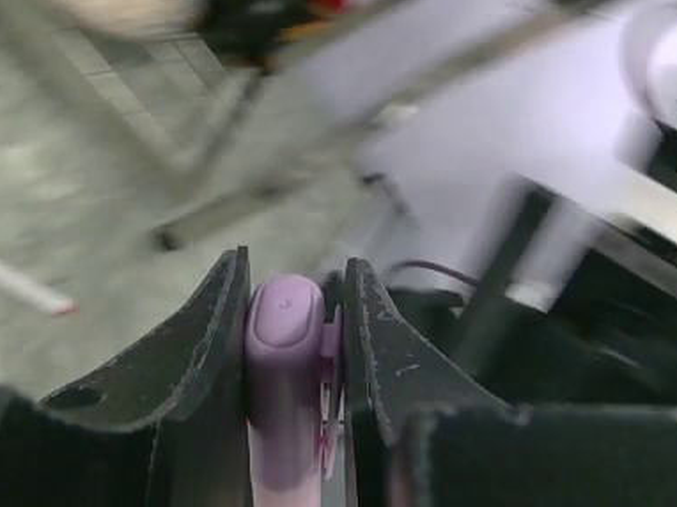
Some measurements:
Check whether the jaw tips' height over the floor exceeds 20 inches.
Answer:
nope
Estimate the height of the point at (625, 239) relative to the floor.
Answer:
14.2 inches
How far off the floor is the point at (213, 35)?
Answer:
1.9 inches
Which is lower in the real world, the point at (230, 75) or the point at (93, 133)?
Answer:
the point at (93, 133)
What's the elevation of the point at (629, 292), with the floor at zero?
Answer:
14.1 inches
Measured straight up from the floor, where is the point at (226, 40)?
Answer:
2.2 inches
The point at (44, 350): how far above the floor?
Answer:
0.0 inches
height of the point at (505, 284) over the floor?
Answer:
12.7 inches
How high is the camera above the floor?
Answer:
16.4 inches
